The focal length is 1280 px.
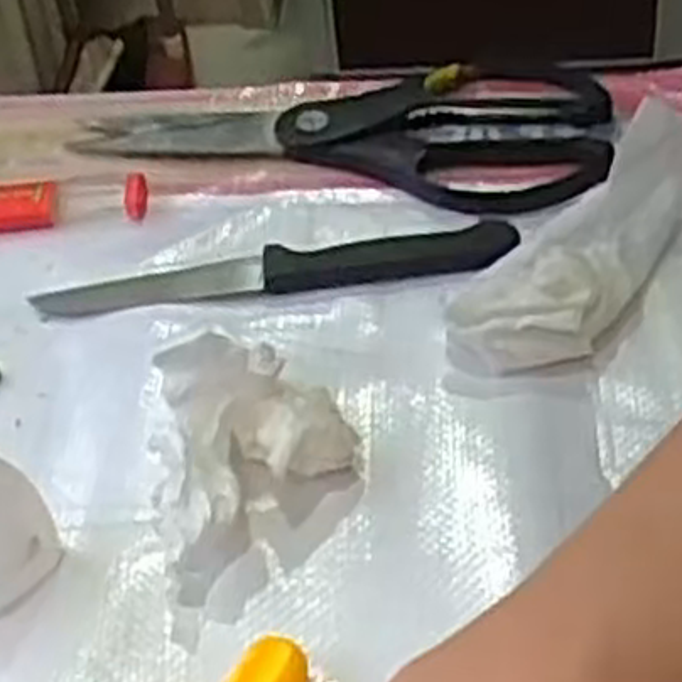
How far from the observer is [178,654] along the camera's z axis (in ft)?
1.221

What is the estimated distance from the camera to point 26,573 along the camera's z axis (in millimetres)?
382

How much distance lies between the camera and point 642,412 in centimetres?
42.4

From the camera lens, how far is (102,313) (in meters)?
0.476

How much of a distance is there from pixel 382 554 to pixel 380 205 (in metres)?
0.167

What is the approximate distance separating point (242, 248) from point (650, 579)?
9.49 inches

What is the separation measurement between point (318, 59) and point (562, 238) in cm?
222.7

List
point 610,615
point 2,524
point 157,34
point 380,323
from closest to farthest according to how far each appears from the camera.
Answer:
1. point 610,615
2. point 2,524
3. point 380,323
4. point 157,34

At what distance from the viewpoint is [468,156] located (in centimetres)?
52.2

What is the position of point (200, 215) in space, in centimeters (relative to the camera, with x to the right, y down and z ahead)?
(-5.7, -5.1, 51.4)

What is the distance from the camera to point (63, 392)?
17.75 inches

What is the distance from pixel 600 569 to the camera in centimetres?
31.4

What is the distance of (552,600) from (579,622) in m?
0.013

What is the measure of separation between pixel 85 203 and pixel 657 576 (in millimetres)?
300

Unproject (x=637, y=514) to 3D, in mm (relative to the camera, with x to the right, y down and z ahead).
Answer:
(73, 42, 322)

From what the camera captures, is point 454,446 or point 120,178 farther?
point 120,178

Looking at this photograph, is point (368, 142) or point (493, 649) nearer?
point (493, 649)

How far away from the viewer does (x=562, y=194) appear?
1.620ft

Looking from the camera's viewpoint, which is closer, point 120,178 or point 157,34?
point 120,178

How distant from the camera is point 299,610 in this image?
0.377 m

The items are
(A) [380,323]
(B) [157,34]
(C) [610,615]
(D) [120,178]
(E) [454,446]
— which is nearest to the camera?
(C) [610,615]

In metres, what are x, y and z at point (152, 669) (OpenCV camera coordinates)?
(-0.053, 0.092, 0.370)

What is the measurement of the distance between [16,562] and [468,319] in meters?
0.162
